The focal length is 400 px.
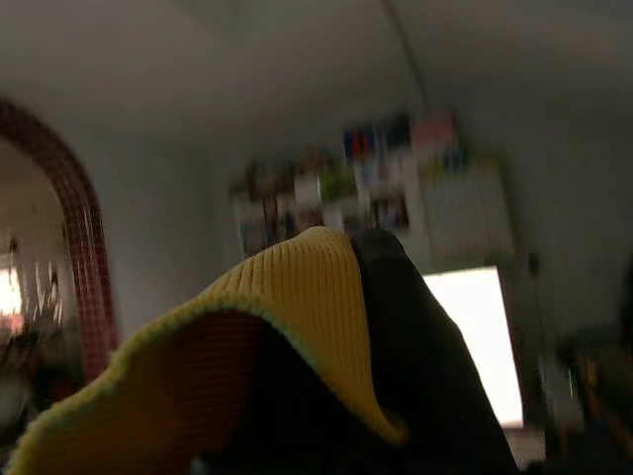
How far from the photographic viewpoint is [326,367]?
73 millimetres

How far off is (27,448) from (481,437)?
0.283 ft

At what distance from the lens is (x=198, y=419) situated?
0.289ft

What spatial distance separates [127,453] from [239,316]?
3.4 centimetres

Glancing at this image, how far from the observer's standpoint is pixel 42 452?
7.5 centimetres

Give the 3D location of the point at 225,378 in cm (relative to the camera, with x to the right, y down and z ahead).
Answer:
(-2.2, 3.4, 9.5)

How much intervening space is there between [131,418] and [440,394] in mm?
61

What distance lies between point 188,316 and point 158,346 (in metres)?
0.010

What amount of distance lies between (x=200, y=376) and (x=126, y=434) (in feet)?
0.062

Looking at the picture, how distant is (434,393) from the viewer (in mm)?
78

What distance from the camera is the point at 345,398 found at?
0.073 m

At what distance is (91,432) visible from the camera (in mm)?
76

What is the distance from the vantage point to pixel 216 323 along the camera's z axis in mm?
93

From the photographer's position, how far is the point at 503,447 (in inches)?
2.98

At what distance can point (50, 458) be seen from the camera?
0.074 meters

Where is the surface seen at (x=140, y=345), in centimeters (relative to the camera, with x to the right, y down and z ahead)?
(-3.8, 2.4, 8.6)

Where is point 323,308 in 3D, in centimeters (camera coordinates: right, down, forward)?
(0.1, 1.5, 8.2)
